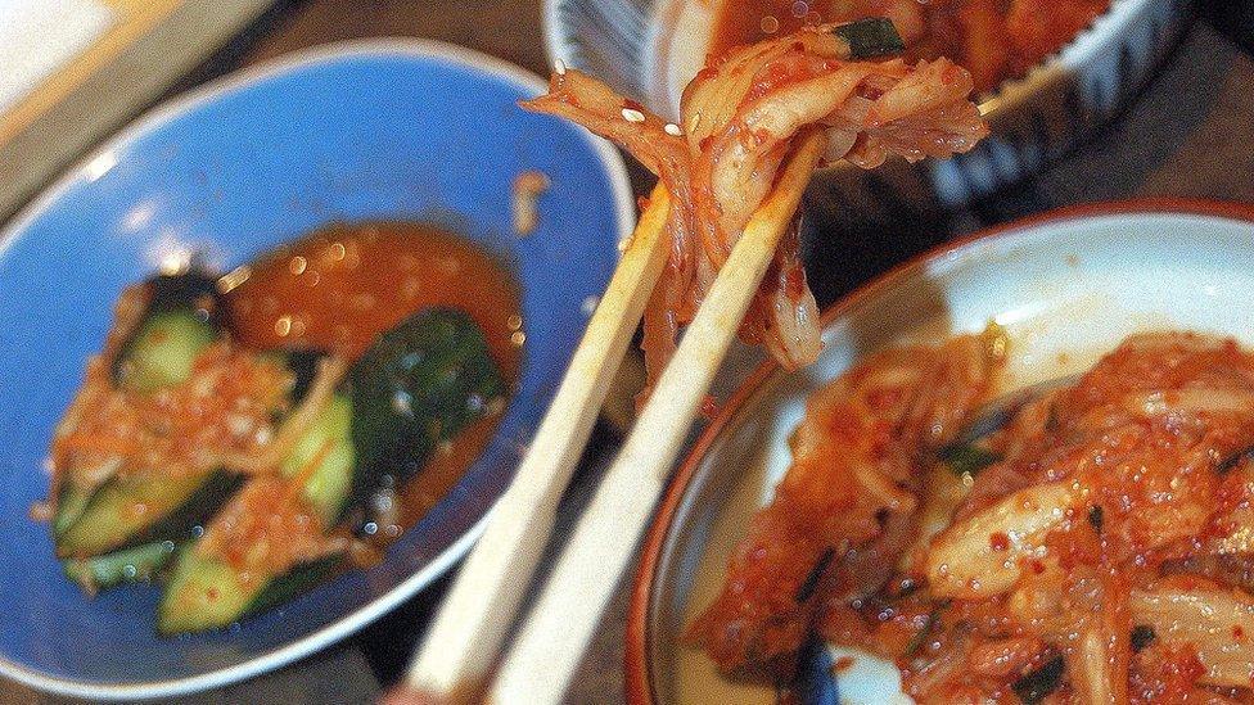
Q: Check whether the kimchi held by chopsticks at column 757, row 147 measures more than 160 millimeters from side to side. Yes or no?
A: No.
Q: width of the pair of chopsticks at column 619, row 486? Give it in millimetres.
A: Roughly 25 millimeters.
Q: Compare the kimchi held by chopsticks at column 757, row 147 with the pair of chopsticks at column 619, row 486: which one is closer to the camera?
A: The pair of chopsticks.
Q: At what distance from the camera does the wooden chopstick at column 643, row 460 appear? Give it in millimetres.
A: Roughly 286 millimeters.
